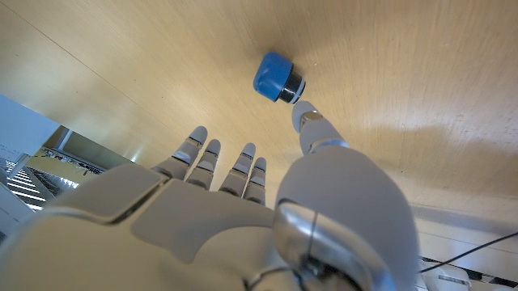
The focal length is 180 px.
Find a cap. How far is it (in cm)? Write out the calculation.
Pixel: (277, 78)
Endpoints: (258, 68), (302, 92)
Apparent size = √((302 - 258)² + (92 - 68)²) = 50 px
Physical size ≈ 5.3 cm
Depth = focal length · physical size / apparent size = 180 · 5.3 / 50 = 19.1 cm
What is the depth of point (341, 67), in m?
0.190
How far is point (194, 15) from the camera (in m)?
0.195
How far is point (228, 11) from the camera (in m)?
0.179
